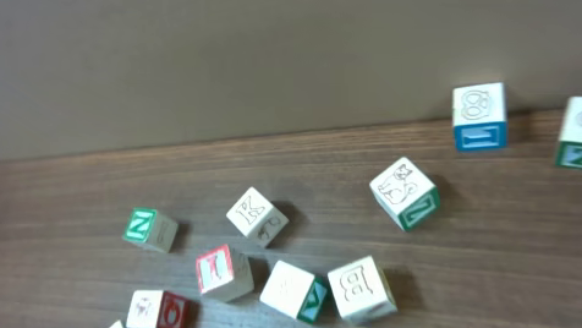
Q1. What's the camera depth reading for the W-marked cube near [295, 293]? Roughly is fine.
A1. 0.25 m

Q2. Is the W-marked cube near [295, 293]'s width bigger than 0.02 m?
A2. yes

